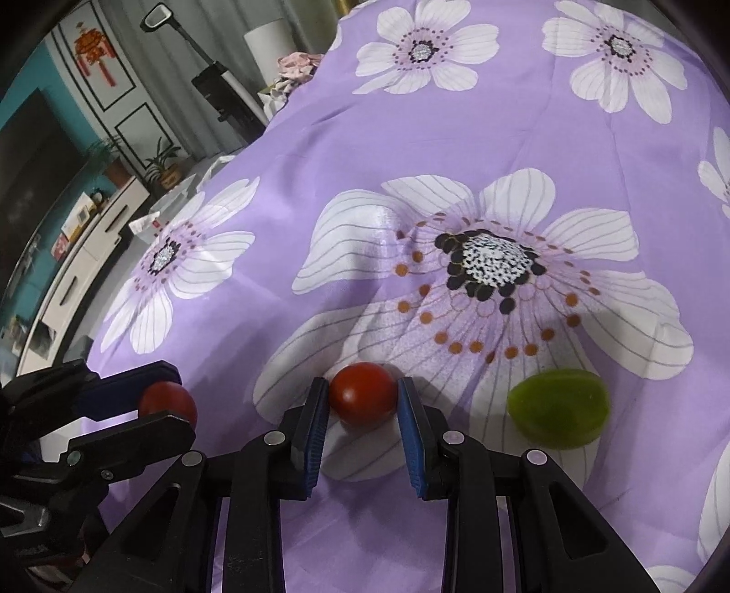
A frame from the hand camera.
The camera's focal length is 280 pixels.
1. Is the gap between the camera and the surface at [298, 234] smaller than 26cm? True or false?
true
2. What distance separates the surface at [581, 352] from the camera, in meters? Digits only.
0.096
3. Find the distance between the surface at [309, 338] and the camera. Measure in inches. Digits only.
4.7
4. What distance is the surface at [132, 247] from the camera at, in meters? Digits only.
1.368
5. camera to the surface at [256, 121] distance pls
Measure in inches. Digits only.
38.9
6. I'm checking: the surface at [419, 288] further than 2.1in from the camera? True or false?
true
